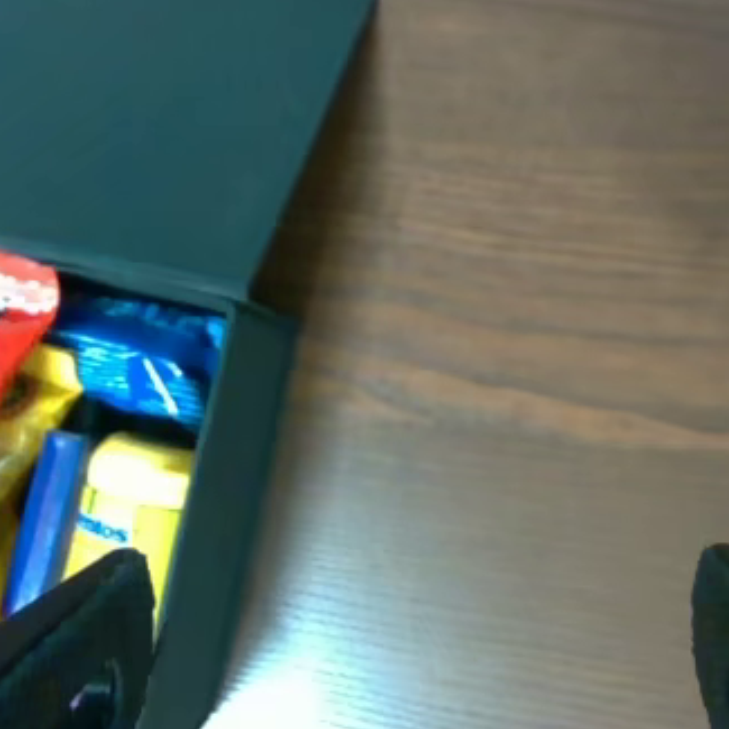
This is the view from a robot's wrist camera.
1. Swinging the camera right or left would put the blue packet located at (146, 344) closer to the centre of view. Which is it?
left
2. A curtain is raised over the photo from its bottom edge. Which of the blue packet located at (146, 344) or the lid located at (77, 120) gets covered first?
the blue packet
3. If y grows downward from the top of the photo, does the lid have a bigger y than the blue packet located at (146, 344)?
no
